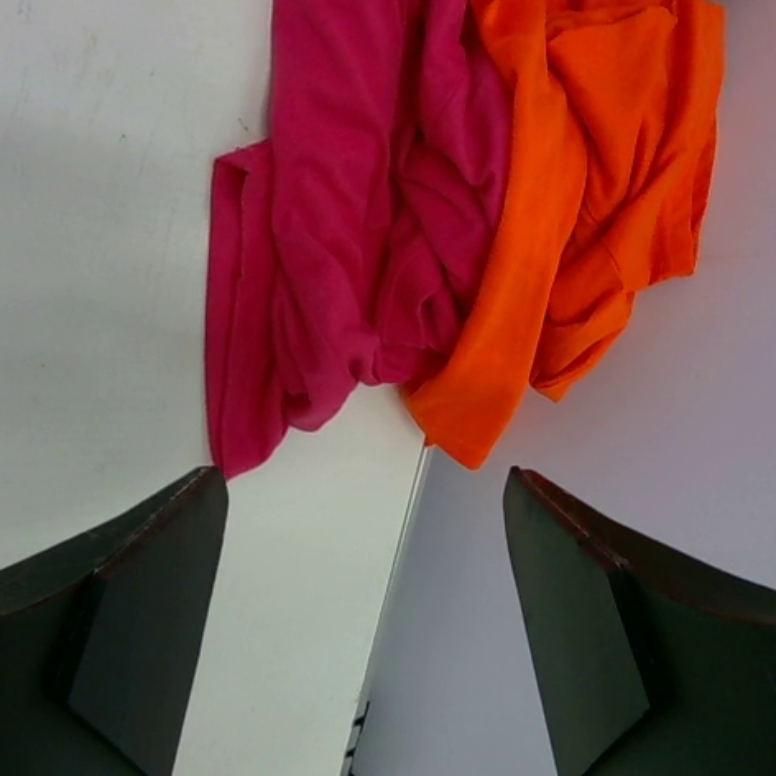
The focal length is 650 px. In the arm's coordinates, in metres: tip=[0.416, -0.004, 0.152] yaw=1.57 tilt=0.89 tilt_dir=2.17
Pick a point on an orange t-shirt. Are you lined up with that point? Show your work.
Orange t-shirt: at (614, 81)
Going straight down, the gripper lands at: (88, 340)
Gap right in the image ≈ 0.236 m
Gap up in the image ≈ 0.093 m
Image right, in the arm's axes = (cos(yaw), sin(yaw)) = (cos(1.57), sin(1.57)) = (0.001, 1.000)
Image up, in the arm's axes = (-sin(yaw), cos(yaw)) = (-1.000, 0.001)
Move = gap right × image right + gap up × image up = 0.236 × (0.001, 1.000) + 0.093 × (-1.000, 0.001) = (-0.093, 0.236) m
New position = tip + move = (0.416, -0.004) + (-0.093, 0.236) = (0.323, 0.232) m
Length of the move = √((-0.093)² + 0.236²) = 0.254 m
Lined up (within 0.02 m)? 0.254 ≥ 0.02, so no
